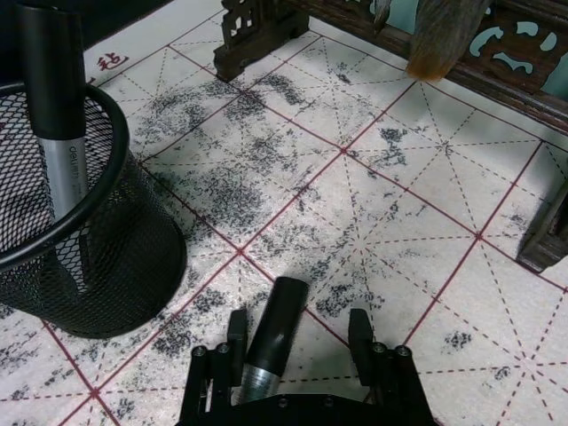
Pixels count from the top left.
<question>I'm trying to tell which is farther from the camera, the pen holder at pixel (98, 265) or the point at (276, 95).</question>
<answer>The point at (276, 95)</answer>
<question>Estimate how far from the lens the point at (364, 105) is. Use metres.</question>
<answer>0.265 m</answer>
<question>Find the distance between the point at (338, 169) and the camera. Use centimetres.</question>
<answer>23.5 cm</answer>
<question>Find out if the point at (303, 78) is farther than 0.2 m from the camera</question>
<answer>Yes</answer>
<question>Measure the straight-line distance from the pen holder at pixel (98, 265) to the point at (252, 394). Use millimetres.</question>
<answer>87 mm</answer>
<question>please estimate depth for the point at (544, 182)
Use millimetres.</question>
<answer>225 mm</answer>
